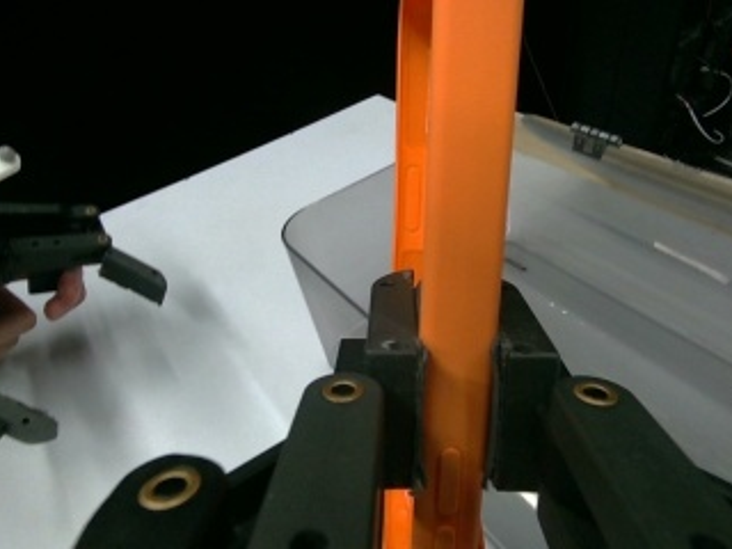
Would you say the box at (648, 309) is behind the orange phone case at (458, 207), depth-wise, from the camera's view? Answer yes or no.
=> yes
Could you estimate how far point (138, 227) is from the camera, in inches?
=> 18.4 inches, roughly.
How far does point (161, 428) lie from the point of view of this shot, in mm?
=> About 294 millimetres.
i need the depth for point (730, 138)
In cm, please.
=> The camera is 150.9 centimetres from point (730, 138).
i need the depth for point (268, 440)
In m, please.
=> The depth is 0.276 metres.
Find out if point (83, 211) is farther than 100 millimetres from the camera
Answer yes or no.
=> yes
